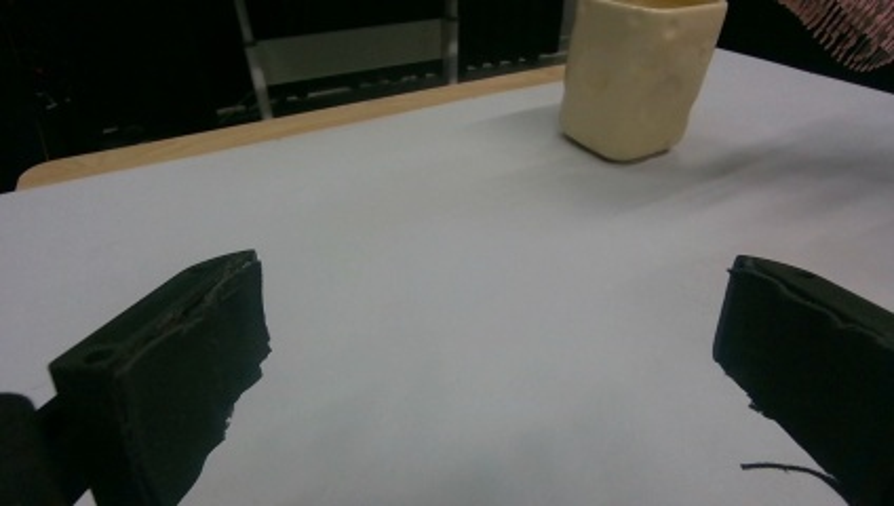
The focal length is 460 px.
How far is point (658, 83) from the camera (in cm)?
31.6
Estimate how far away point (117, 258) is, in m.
0.266
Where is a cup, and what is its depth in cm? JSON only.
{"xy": [639, 72], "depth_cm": 31.2}
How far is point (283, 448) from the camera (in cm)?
17.8
